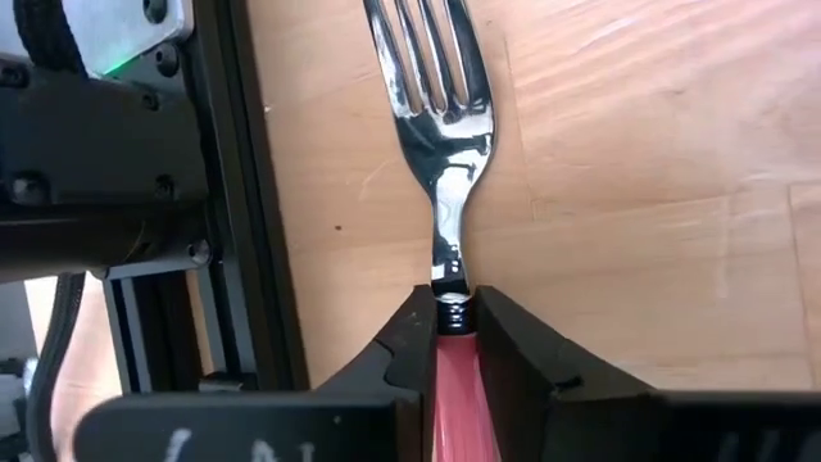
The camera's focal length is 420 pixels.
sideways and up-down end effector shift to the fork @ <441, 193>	Left: 0.1 inches; up: 1.2 inches
